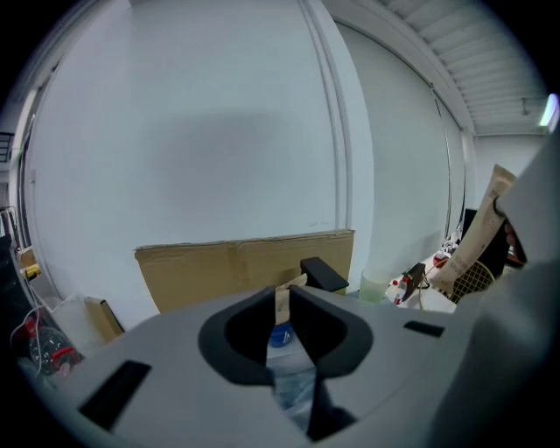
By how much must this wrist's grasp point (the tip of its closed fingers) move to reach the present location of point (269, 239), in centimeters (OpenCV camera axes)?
(-3.5, -1.5, 19.6)

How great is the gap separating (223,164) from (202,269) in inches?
10.14

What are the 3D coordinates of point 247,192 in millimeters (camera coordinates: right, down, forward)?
(-80, -74, 304)

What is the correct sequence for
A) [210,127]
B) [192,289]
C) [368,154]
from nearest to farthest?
[210,127] → [192,289] → [368,154]

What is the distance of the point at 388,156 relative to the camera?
532 mm

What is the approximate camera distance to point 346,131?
30.6cm

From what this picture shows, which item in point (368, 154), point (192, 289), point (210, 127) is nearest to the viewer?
point (210, 127)

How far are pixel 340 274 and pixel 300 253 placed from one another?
0.15 meters

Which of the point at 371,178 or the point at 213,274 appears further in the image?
the point at 371,178

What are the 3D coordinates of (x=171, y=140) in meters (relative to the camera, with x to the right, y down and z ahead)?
(-0.268, -0.202, 0.235)

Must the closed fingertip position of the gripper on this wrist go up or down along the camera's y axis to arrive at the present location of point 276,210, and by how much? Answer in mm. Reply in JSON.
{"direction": "up", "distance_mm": 85}

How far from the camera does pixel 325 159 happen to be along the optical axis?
1.079 feet

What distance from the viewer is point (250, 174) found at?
0.30 m

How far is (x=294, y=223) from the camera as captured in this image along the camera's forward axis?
34.3cm

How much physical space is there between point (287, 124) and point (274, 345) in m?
0.50

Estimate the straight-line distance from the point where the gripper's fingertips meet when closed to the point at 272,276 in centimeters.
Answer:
22.6

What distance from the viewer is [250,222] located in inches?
12.57

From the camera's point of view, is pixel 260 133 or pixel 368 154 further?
pixel 368 154

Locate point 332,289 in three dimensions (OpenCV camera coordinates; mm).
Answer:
(73, 94, 169)

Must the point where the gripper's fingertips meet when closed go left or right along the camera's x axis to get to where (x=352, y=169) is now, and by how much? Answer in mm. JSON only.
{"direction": "right", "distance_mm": 187}

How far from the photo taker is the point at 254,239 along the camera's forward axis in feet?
1.01

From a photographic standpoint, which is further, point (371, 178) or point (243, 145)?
point (371, 178)

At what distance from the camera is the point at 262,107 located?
0.27 m

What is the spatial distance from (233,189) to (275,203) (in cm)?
10.6

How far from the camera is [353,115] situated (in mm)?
292

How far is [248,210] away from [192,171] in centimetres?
16.8

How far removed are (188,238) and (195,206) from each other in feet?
0.27
